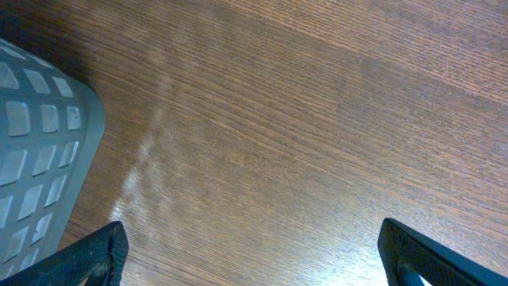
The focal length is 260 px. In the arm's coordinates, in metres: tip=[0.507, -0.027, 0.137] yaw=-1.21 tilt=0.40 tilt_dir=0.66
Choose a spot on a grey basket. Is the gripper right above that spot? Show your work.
Grey basket: at (51, 110)
Spot straight below the gripper: (271, 168)
Error right in the picture: about -0.150 m
Error up in the picture: about 0.048 m
Picture right, in the arm's axes = (cos(yaw), sin(yaw)) = (cos(-1.21), sin(-1.21)) = (0.353, -0.936)
Picture up, in the arm's axes = (-sin(yaw), cos(yaw)) = (0.936, 0.353)
Move = error right * picture right + error up * picture up = -0.150 * (0.353, -0.936) + 0.048 * (0.936, 0.353) = (-0.008, 0.157) m
Target = tip + move = (0.507, -0.027) + (-0.008, 0.157) = (0.499, 0.130) m
Distance to move = sqrt((-0.008)^2 + 0.157^2) = 0.157 m
Lined up (within 0.02 m)? 0.157 >= 0.02, so no
